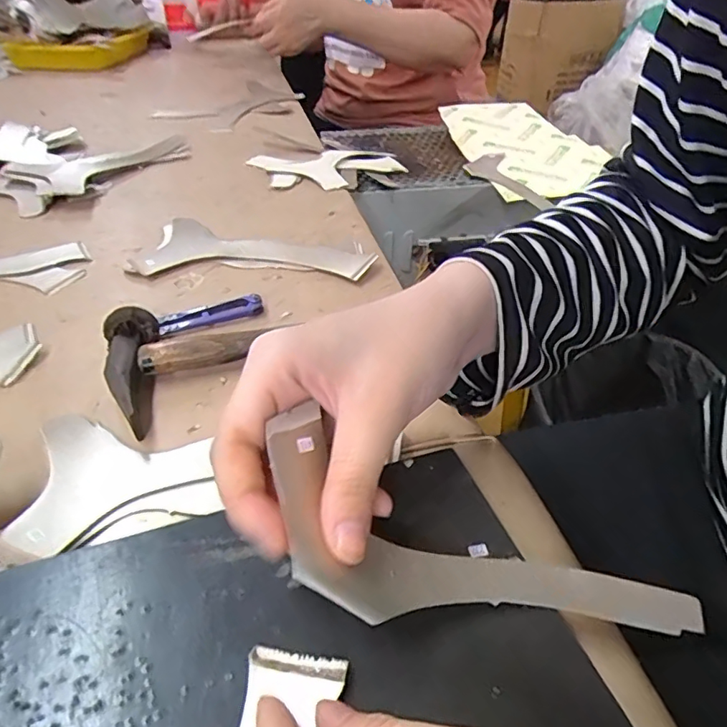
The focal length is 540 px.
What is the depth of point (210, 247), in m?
0.46
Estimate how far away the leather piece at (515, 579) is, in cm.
20.6
